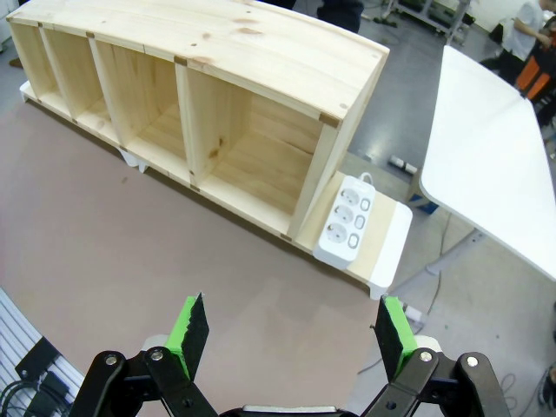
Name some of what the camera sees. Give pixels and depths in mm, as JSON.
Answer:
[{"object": "white power strip", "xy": [346, 219], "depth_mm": 545}]

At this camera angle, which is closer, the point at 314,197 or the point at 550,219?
the point at 314,197

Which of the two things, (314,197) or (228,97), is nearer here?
(314,197)

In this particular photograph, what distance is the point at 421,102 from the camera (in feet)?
8.38

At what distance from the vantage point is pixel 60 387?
0.49 m

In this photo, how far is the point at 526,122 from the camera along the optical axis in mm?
1117

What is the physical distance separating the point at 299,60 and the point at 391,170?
186.6cm

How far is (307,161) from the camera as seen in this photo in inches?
24.15

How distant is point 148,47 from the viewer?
339mm

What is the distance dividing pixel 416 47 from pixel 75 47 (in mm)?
3865

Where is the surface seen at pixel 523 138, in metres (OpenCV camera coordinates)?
(1.054, -0.331, 1.027)

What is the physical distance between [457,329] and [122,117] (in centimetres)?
185.5

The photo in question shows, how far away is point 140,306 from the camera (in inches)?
19.69

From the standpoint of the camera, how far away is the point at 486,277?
5.650 ft

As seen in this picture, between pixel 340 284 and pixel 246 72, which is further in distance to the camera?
pixel 340 284

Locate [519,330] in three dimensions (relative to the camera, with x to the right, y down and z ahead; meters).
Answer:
(1.600, 0.764, 1.543)

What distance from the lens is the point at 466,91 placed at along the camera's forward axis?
1.11 meters

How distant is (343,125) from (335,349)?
0.38m
